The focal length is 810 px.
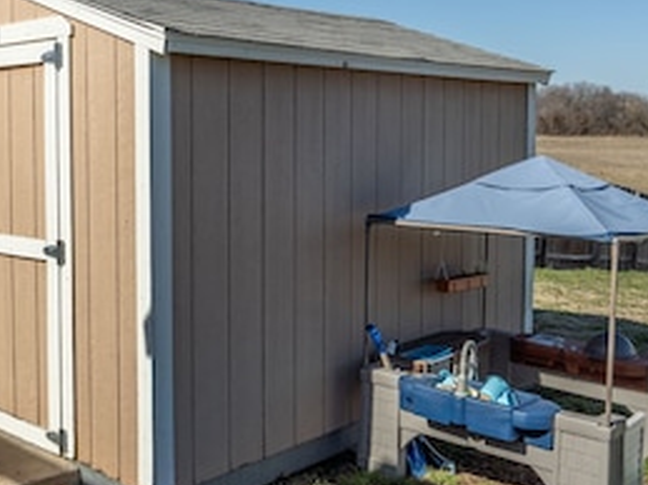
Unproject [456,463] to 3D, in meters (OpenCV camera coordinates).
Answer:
(0.80, 1.35, 5.29)

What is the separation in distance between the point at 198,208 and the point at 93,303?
0.79 metres

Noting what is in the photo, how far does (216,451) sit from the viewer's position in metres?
4.43

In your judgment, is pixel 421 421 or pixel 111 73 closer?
pixel 111 73

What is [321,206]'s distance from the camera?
16.0 ft

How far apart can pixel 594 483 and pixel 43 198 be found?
3.25 metres

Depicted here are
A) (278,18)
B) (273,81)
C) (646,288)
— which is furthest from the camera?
(646,288)

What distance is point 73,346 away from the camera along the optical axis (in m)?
4.46

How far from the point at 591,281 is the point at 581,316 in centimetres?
285

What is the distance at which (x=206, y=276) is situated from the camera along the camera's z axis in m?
4.23

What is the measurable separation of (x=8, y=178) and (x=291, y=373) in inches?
81.0

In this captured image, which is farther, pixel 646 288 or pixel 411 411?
pixel 646 288

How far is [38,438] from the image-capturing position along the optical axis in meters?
4.77

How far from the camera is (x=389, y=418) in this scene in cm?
495

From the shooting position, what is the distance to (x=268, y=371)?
184 inches

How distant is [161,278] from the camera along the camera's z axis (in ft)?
13.1

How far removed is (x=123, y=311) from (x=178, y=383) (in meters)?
0.46

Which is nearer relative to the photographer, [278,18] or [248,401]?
[248,401]

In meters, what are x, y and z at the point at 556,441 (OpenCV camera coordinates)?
(1.15, 0.98, 4.31)

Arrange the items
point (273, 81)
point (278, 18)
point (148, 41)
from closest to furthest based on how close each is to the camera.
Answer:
point (148, 41) → point (273, 81) → point (278, 18)

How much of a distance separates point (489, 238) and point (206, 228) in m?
2.86

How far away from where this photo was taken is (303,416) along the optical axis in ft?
16.3

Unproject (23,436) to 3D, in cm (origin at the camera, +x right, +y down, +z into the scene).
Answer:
(-181, 115, 488)
